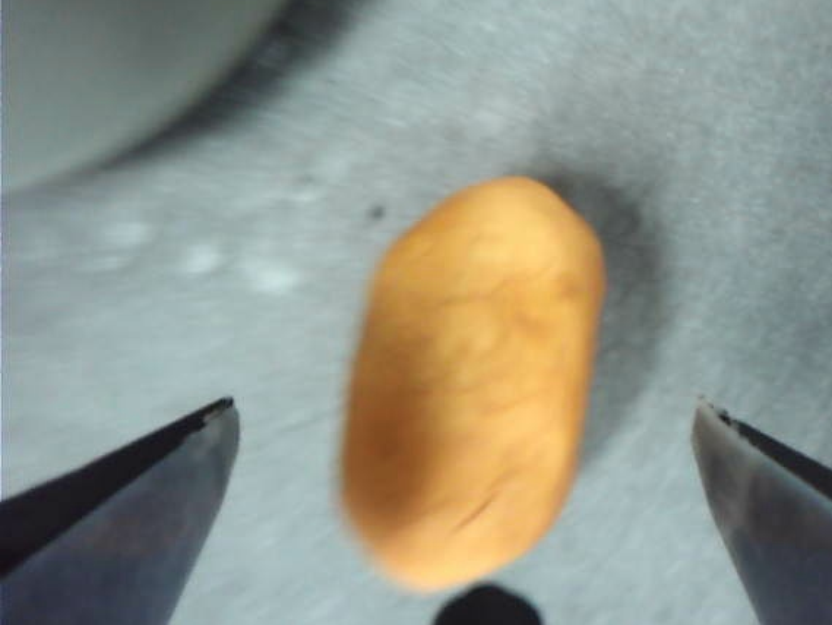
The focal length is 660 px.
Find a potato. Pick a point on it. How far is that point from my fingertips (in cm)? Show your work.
Where the fingertips would meet: at (484, 447), depth ≈ 12.3 cm
Potato: at (473, 371), depth ≈ 13.2 cm
Ahead = object depth - fingertip depth = 13.2 - 12.3 = 0.9 cm
Right of the fingertips ≈ -0.2 cm
Down from the fingertips ≈ -1.3 cm
Total distance = √(ahead² + right² + down²) = √(0.9² + (-0.2)² + (-1.3)²) = 1.6 cm
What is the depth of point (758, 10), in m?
0.18
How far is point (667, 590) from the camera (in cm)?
17.3
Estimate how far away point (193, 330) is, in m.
0.20
